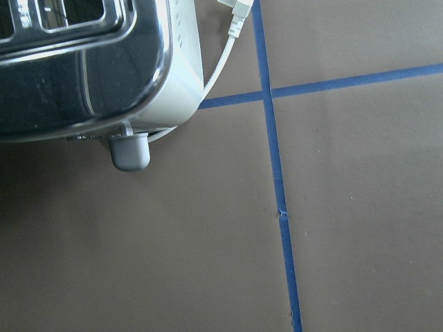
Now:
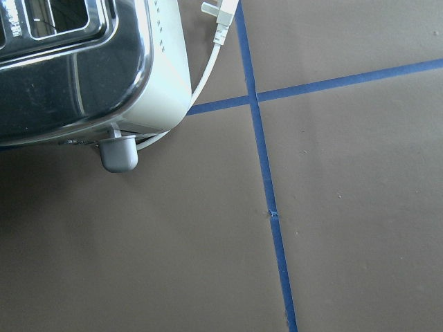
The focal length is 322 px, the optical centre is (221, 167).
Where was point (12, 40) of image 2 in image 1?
[22, 31]
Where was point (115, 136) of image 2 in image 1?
[127, 134]
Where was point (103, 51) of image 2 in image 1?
[120, 47]
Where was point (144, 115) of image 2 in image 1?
[158, 113]
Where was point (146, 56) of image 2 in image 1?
[165, 52]
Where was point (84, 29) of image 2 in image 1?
[100, 22]
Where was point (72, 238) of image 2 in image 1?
[76, 231]
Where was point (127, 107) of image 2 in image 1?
[143, 107]
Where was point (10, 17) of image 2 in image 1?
[19, 6]
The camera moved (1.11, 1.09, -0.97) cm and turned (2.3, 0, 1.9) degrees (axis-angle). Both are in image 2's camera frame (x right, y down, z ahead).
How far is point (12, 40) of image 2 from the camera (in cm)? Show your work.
Match in image 1: (22, 31)
Lens distortion: small
Without the rotation = (22, 31) rotated by (-2.3, 0, -1.9) degrees = (21, 53)
Parallax in y = 53 - 40 = 13 px
Pixels from centre = 53 - 167 = -114 px
Depth = (focal length · move down - pixels from centre · move ahead) / parallax = (322 · 1.09 - (-114) · (-0.97)) / 13 = (350.98 - 110.58) / 13 = 240.4 / 13 = 18.5 cm
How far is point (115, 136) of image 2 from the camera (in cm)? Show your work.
Match in image 1: (127, 134)
Lens distortion: small
Without the rotation = (127, 134) rotated by (-2.3, 0, -1.9) degrees = (126, 150)
Parallax in y = 150 - 136 = 14 px
Pixels from centre = 150 - 167 = -17 px
Depth = (focal length · move down - pixels from centre · move ahead) / parallax = (322 · 1.09 - (-17) · (-0.97)) / 14 = (350.98 - 16.49) / 14 = 334.49 / 14 = 23.9 cm
